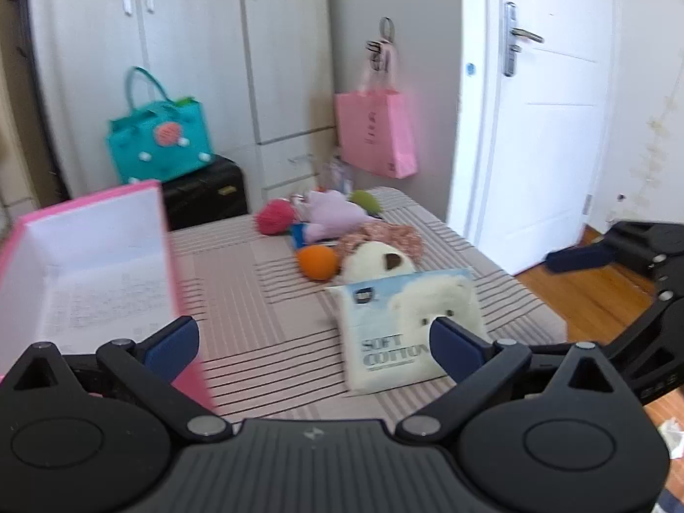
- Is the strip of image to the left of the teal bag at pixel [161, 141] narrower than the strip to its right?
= yes
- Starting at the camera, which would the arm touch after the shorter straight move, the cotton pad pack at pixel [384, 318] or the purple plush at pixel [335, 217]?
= the cotton pad pack
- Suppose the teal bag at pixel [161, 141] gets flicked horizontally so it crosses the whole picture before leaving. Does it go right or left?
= right
